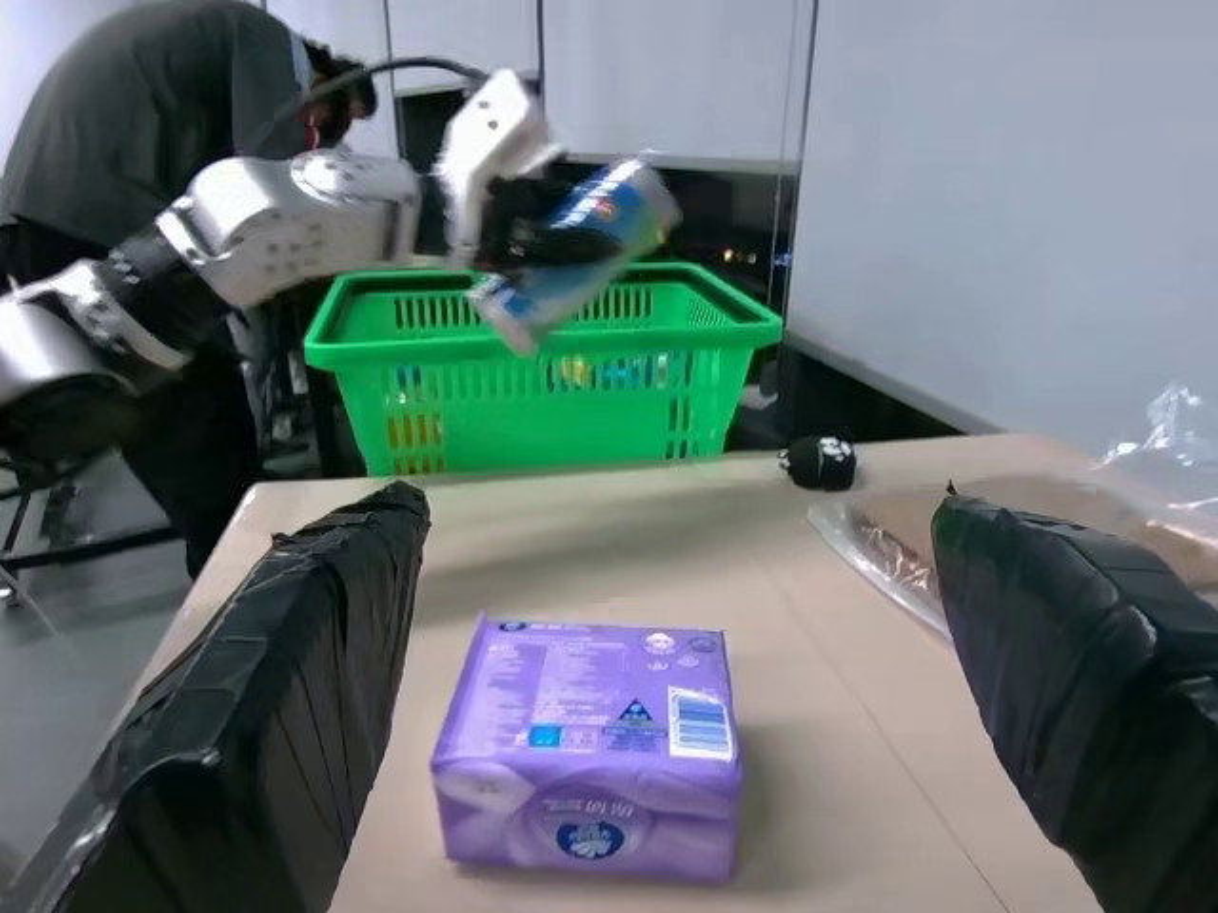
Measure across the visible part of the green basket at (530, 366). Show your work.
Actual size ≈ 34.3 cm
Endpoints: (337, 376), (749, 356)
Size in pixels = √((749 − 337)² + (376 − 356)²) = 412 px
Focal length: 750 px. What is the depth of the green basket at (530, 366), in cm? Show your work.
Distance from the camera = focal length × actual size / size in pixels = 750 × 34.3 / 412 = 62.4 cm
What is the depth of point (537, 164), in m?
0.40
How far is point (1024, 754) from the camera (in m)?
0.08
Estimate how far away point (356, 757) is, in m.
0.07
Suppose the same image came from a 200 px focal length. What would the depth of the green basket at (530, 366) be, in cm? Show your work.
Distance from the camera = focal length × actual size / size in pixels = 200 × 34.3 / 412 = 16.7 cm
